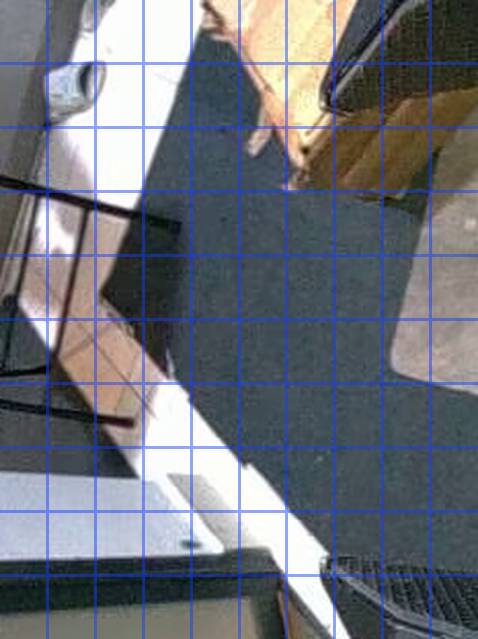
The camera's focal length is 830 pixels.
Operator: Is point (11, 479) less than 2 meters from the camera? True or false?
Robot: true
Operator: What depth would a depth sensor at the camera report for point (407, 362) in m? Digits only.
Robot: 1.072
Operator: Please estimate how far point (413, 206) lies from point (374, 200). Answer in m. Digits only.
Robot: 0.052
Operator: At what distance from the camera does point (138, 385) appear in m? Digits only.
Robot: 1.561
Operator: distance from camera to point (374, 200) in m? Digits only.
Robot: 1.121
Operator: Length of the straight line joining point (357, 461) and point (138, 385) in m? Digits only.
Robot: 0.571
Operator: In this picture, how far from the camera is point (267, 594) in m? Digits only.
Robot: 1.183
